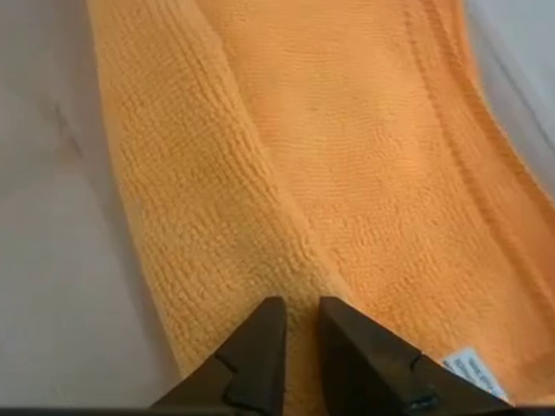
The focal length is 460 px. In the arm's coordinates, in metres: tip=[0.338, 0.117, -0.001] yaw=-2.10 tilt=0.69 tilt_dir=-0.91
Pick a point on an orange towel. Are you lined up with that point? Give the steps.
Orange towel: pixel (322, 174)
Spot straight below the gripper: (276, 319)
Gap right in the picture ≈ 0.015 m
Gap up in the picture ≈ 0.045 m
Picture right, in the arm's axes = (cos(yaw), sin(yaw)) = (cos(-2.10), sin(-2.10)) = (-0.505, -0.863)
Picture up, in the arm's axes = (-sin(yaw), cos(yaw)) = (0.863, -0.505)
Move = gap right · picture right + gap up · picture up = 0.015 · (-0.505, -0.863) + 0.045 · (0.863, -0.505) = (0.031, -0.036) m
Goal = tip + move = (0.338, 0.117) + (0.031, -0.036) = (0.369, 0.081) m
Length of the move = √(0.031² + (-0.036)²) = 0.048 m
Lined up (within 0.02 m)? 0.048 ≥ 0.02, so no
